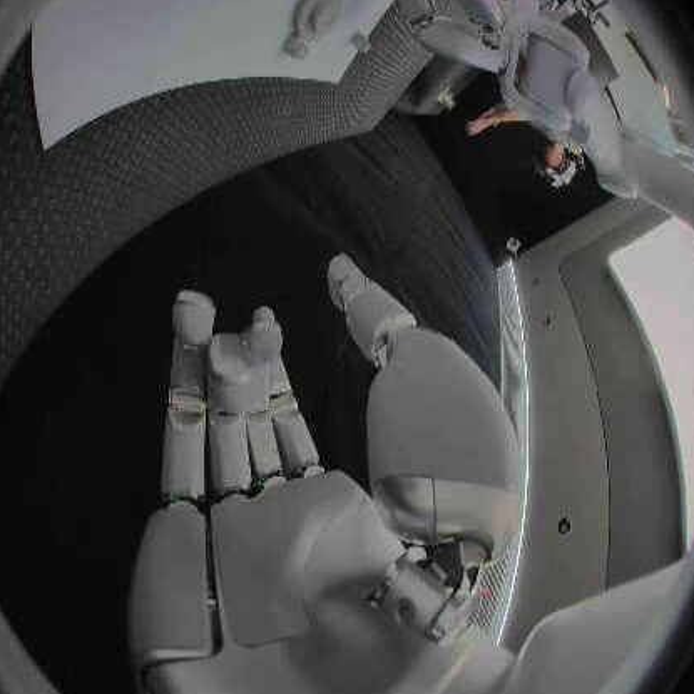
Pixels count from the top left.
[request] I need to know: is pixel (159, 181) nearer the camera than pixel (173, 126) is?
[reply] no
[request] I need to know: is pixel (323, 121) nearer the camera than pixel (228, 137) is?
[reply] no
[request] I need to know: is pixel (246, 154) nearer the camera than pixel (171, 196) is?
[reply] no
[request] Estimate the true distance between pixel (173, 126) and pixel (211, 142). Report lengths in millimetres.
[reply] 68 mm
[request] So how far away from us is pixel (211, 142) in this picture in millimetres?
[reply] 191 mm
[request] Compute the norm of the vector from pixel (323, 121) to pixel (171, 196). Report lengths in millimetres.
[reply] 333 mm
